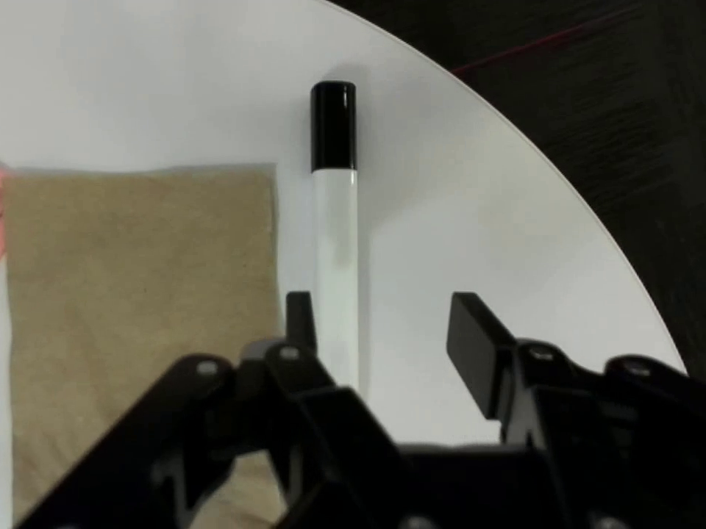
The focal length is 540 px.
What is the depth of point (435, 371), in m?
0.229
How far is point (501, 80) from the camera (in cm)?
97.5
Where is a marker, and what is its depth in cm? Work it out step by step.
Pixel: (332, 92)
Edges: (316, 236), (357, 235)
Apparent size = √((357 - 316)² + (236 - 235)²) = 41 px
True size ≈ 1.7 cm
Depth = focal length · true size / apparent size = 540 · 1.7 / 41 = 22.4 cm
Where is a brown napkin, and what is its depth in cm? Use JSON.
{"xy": [142, 248], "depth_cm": 21.9}
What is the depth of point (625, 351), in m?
0.235
